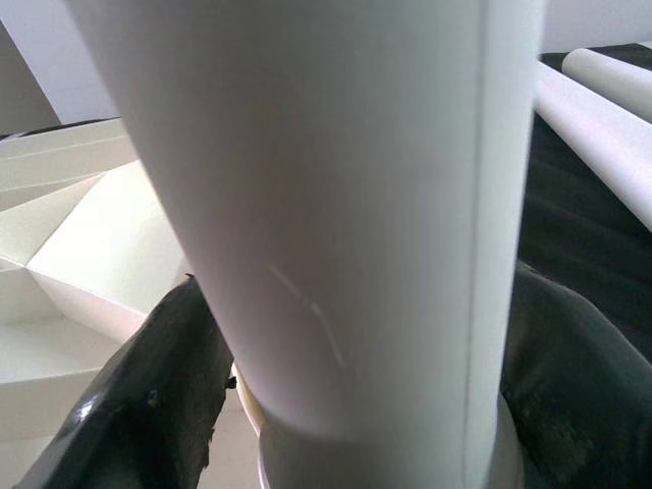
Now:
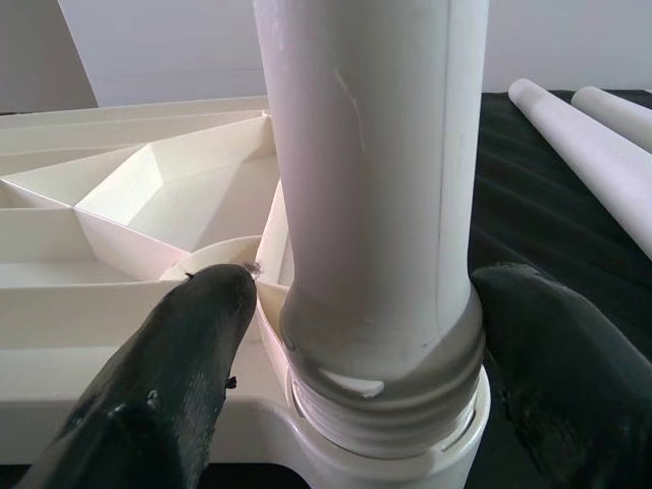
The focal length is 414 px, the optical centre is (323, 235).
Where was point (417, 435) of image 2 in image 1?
out of view
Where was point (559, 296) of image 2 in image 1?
on the gripper
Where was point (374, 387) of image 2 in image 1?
out of view
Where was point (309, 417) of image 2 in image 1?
out of view
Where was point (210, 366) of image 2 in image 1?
on the gripper
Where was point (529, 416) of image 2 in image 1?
on the gripper
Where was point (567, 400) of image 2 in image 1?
on the gripper
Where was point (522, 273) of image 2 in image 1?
on the gripper
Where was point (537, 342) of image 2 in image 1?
on the gripper
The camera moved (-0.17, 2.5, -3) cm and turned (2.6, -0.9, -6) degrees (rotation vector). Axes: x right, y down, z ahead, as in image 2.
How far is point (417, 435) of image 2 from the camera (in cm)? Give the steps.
Match in image 1: out of view, so can't triangulate
Depth ≈ 8.0 cm
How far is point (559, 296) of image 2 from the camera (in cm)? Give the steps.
Match in image 1: it moves with the camera, so can't triangulate
Depth ≈ 7.1 cm
